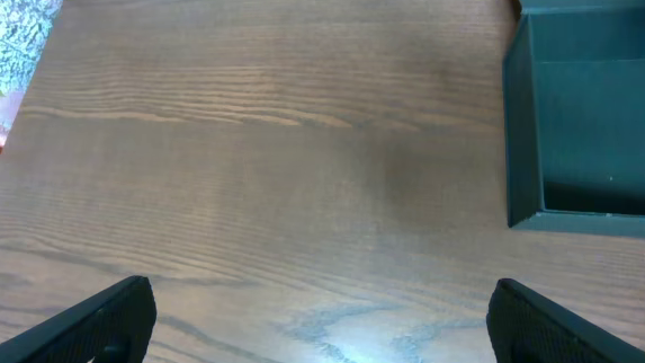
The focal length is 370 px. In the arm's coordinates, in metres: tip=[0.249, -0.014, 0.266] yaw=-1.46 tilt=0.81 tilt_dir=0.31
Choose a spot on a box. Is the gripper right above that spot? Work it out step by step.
Box: pixel (589, 64)
Going straight down, the gripper lands at: (376, 296)
Offset right in the picture ≈ 0.227 m
Offset up in the picture ≈ 0.223 m
Picture right, in the arm's axes = (cos(yaw), sin(yaw)) = (cos(-1.46), sin(-1.46)) = (0.111, -0.994)
Picture up, in the arm's axes = (-sin(yaw), cos(yaw)) = (0.994, 0.111)
Move = offset right · picture right + offset up · picture up = 0.227 · (0.111, -0.994) + 0.223 · (0.994, 0.111) = (0.247, -0.201) m
Goal = tip + move = (0.249, -0.014) + (0.247, -0.201) = (0.496, -0.215) m
Distance to move = √(0.247² + (-0.201)²) = 0.318 m
Lined up (within 0.02 m)? 0.318 ≥ 0.02, so no
